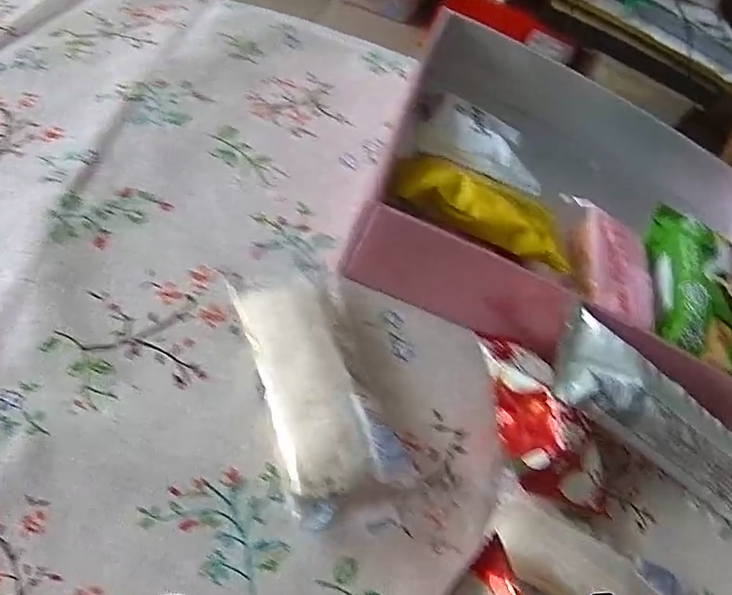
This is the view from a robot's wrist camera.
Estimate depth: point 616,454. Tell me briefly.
Along the camera's viewing axis, point 616,454 is 286 mm out.
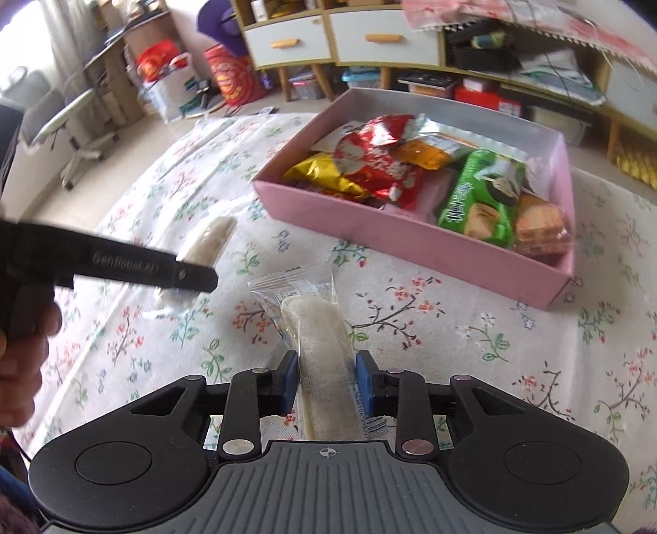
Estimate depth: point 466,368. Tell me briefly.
Along the camera's viewing axis, point 466,368 is 172 mm out.
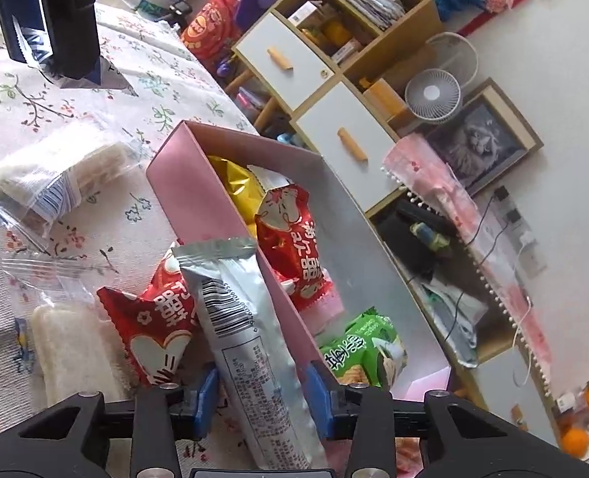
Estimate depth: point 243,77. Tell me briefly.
Along the camera's viewing axis, point 243,77 is 1200 mm out.
